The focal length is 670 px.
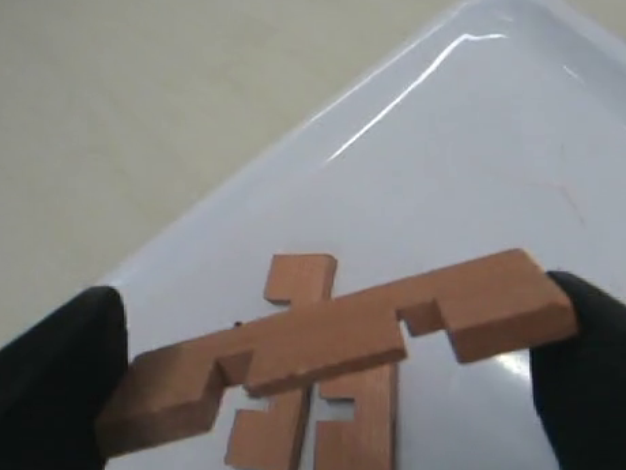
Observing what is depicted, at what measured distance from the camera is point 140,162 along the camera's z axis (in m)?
0.327

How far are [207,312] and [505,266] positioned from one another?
175mm

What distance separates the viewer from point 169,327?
0.274m

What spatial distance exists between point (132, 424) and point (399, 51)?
214 millimetres

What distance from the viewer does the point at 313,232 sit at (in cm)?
26.4

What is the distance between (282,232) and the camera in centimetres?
27.1

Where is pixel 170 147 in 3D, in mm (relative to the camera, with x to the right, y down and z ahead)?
(-69, -42, 322)

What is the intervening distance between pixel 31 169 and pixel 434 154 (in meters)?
0.228

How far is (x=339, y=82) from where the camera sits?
0.963ft

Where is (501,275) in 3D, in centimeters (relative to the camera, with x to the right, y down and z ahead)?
(3.0, 0.6, 11.0)

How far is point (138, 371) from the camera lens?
0.115 metres

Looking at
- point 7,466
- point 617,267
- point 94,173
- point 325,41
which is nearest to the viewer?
point 7,466

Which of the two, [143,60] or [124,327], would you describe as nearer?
[124,327]

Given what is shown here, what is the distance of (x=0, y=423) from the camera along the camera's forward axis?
3.06 inches

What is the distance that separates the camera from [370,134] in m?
0.272

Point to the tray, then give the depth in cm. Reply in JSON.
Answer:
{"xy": [455, 431], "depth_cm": 20.9}

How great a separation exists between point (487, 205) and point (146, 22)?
240mm
